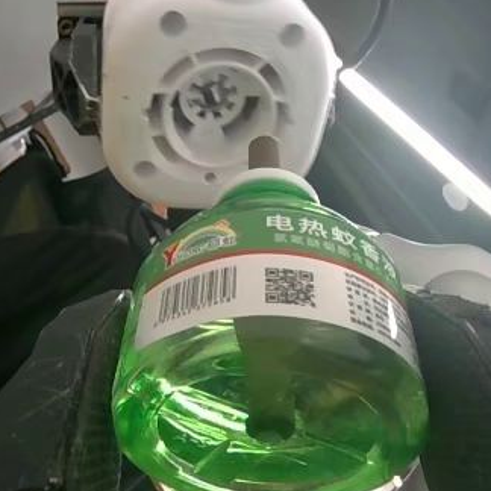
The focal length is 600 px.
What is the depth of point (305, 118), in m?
0.139
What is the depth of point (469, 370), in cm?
7.2
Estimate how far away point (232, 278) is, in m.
0.076
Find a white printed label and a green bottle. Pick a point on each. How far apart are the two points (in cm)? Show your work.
White printed label: at (264, 284), depth ≈ 7.5 cm
Green bottle: at (267, 382), depth ≈ 7.8 cm
Difference across the image ≈ 1.3 cm
Depth difference = 7.8 - 7.5 = 0.3 cm
Total distance = sqrt(difference across the image^2 + depth difference^2) = sqrt(1.3^2 + 0.3^2) = 1.3 cm
